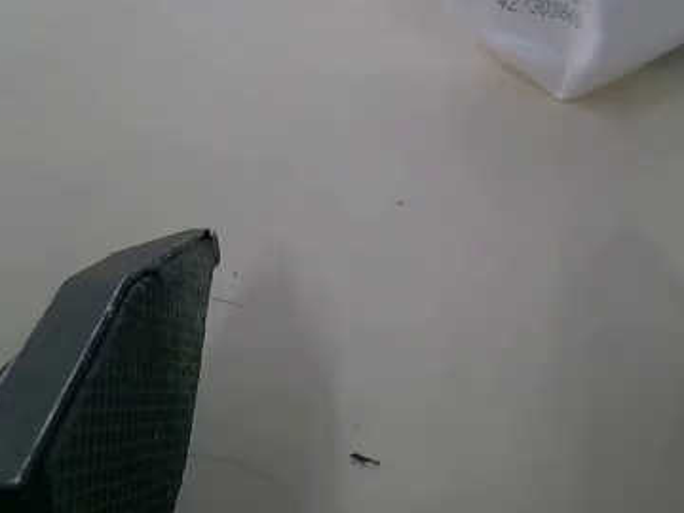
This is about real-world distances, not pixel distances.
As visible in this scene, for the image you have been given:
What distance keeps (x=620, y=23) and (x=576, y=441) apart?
8.0cm

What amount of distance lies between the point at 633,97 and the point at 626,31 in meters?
0.021

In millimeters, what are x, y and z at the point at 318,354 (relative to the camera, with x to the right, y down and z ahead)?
(-3, 14, 111)

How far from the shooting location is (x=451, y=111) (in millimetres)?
151

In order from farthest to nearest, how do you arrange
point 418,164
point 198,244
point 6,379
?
1. point 418,164
2. point 198,244
3. point 6,379

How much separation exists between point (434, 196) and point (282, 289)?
33 mm

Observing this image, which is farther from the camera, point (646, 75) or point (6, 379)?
point (646, 75)

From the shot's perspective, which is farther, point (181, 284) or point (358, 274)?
point (358, 274)

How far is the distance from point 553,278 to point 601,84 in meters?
0.053

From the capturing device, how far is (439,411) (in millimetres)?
105

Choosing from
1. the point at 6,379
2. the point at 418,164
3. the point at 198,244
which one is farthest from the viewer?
the point at 418,164

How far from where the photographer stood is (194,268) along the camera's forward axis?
9.0 cm

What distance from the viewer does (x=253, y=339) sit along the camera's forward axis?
0.112 m

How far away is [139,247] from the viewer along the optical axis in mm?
90

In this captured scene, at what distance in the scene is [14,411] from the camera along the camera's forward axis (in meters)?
0.063

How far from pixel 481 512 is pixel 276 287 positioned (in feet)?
0.147

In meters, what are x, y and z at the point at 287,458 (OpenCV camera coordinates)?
(-0.007, 0.026, 0.101)

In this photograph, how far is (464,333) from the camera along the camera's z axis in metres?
0.112

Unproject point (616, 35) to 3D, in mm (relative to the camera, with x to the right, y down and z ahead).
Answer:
(52, -42, 136)

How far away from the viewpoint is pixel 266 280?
0.118m

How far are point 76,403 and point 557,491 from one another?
0.062 m

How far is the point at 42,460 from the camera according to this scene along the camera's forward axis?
60 mm
